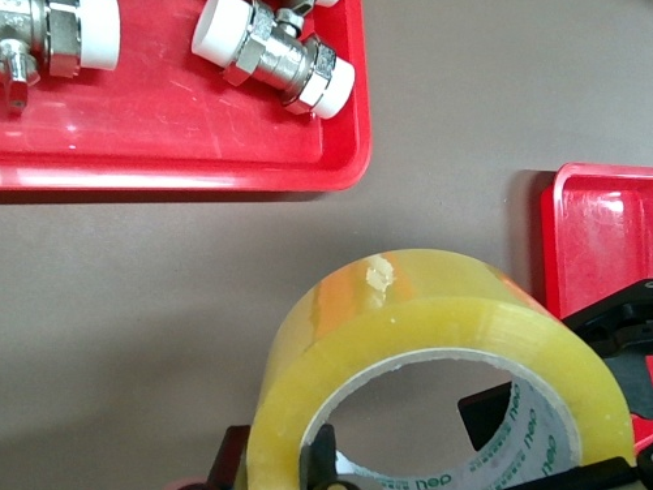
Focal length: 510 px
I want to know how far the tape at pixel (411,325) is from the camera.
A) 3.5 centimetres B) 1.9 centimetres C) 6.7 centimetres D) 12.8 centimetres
D
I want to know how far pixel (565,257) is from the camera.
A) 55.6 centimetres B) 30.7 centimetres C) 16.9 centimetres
A
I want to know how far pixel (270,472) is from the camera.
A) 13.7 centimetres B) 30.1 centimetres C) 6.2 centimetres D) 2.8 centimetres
A
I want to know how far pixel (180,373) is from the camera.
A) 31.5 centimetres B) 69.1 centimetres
A
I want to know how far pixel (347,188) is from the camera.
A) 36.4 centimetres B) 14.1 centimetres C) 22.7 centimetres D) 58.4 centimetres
A
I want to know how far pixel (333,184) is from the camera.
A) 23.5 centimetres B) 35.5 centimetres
B
